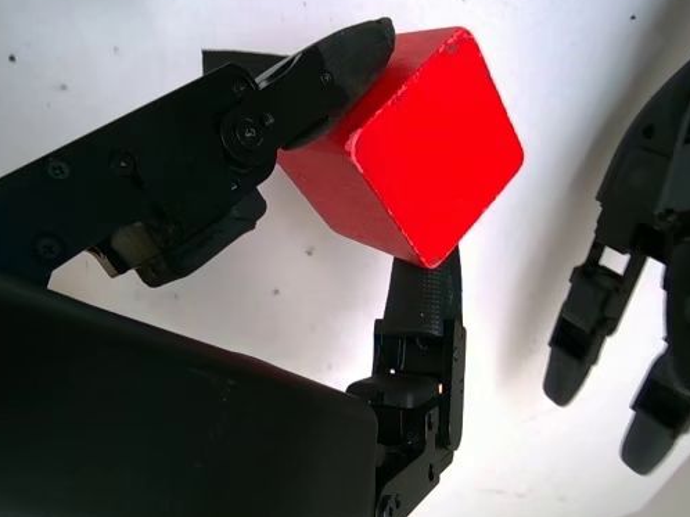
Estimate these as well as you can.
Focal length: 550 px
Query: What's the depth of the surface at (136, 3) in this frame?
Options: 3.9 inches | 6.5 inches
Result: 6.5 inches
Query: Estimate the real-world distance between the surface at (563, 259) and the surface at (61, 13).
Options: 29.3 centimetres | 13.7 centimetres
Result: 29.3 centimetres
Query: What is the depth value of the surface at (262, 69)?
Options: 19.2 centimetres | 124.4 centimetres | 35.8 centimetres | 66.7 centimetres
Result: 19.2 centimetres
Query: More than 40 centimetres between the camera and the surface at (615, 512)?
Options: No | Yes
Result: Yes
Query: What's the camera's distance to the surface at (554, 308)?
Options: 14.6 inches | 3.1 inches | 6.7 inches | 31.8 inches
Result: 14.6 inches
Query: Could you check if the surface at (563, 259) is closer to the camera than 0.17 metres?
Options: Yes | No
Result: No
